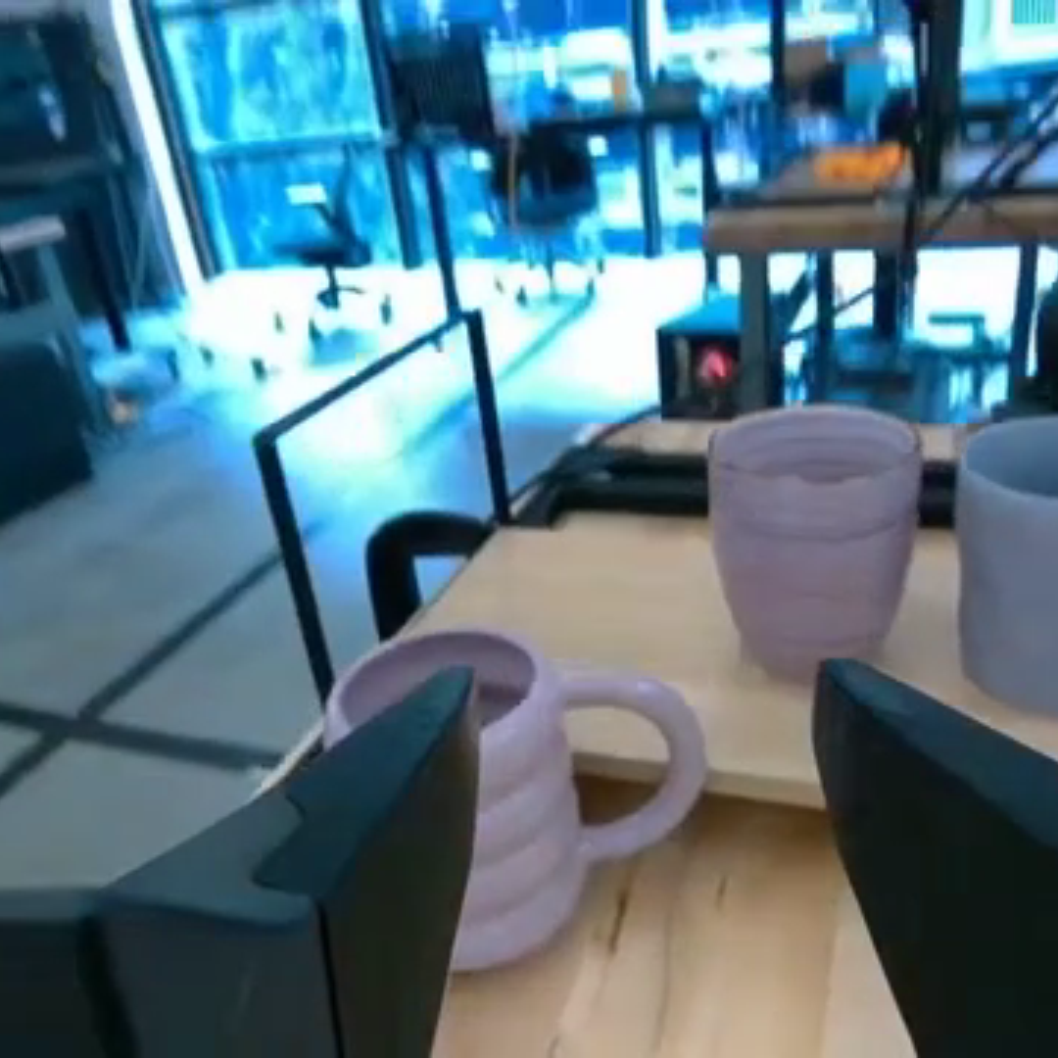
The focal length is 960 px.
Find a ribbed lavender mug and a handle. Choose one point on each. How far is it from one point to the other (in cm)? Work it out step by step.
Ribbed lavender mug: at (800, 495), depth ≈ 35.9 cm
Handle: at (645, 695), depth ≈ 35.0 cm
Difference in the image plane ≈ 9.5 cm
Depth difference = 35.9 − 35.0 = 0.9 cm
Total distance = √(difference in the image plane² + depth difference²) = √(9.5² + 0.9²) = 9.5 cm
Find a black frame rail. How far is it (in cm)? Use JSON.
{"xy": [292, 545], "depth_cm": 39.6}
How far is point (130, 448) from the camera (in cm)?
346.9
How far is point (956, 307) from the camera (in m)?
2.96
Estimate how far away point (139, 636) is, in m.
2.24
